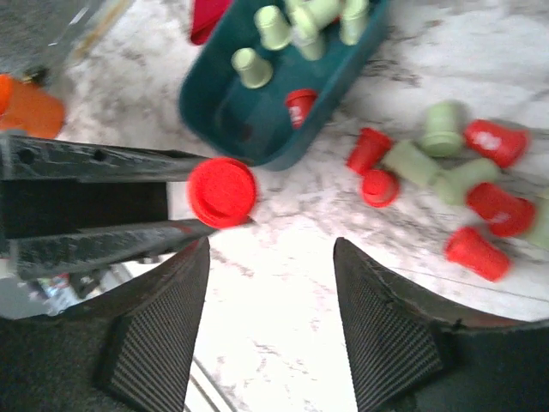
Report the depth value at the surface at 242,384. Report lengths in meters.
roughly 0.358 m
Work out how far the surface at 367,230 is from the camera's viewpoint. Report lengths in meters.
roughly 0.333 m
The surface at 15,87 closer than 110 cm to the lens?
yes
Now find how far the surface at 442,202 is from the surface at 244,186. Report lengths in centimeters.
roughly 22.0 cm
